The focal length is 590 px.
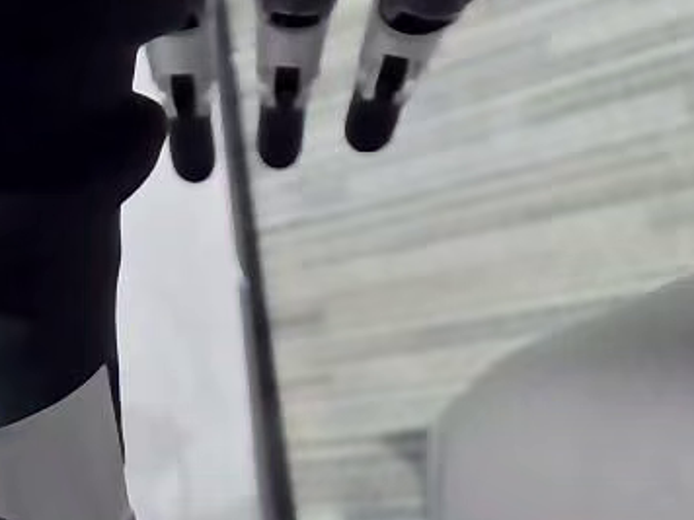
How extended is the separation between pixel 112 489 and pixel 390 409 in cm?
52.9

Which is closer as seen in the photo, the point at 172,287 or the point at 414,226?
the point at 172,287

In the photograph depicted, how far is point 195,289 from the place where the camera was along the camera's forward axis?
0.548 meters

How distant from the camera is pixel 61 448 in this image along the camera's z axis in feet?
0.212

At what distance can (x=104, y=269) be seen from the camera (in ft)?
0.208

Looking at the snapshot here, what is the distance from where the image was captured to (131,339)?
448 millimetres

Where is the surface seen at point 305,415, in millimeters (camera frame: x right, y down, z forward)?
(-44, 164, 616)

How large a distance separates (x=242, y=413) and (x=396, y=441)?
0.505ft

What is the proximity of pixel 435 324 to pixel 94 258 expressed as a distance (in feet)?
1.792

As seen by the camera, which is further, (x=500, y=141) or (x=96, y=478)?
(x=500, y=141)

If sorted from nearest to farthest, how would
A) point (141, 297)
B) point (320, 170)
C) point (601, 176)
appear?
point (141, 297) < point (601, 176) < point (320, 170)

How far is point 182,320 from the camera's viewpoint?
1.694 ft

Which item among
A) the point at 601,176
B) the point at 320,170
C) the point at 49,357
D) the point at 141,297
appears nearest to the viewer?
the point at 49,357

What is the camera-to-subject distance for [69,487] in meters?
0.067

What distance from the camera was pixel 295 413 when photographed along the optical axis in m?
0.621

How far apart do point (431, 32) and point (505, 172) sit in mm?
501

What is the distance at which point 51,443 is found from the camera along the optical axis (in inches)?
2.47

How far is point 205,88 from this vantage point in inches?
5.21

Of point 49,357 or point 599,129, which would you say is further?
point 599,129

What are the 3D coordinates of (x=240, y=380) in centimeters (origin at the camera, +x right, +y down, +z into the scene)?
(-10.8, 12.2, 58.8)

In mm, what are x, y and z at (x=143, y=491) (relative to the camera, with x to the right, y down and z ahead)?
(-153, 174, 427)

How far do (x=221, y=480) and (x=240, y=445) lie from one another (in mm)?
46

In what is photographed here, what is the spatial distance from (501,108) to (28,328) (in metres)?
0.611
